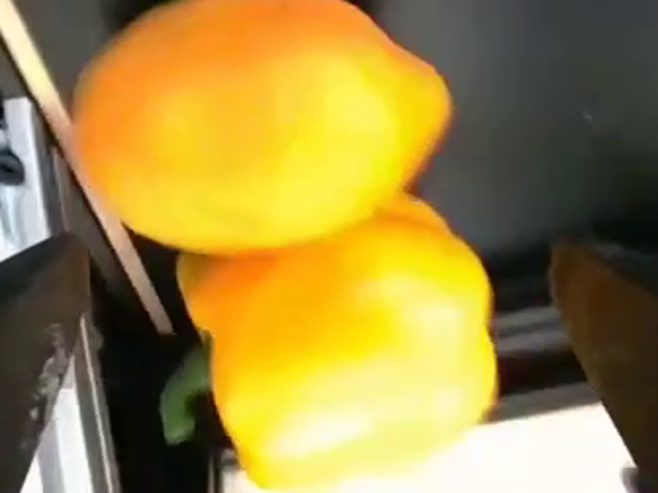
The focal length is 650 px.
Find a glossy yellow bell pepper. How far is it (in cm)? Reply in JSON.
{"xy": [335, 349], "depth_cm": 14.4}
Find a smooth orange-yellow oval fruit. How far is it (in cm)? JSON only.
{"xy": [247, 114], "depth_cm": 12.5}
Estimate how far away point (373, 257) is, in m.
0.148
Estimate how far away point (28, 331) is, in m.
0.085
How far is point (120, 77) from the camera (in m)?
0.132
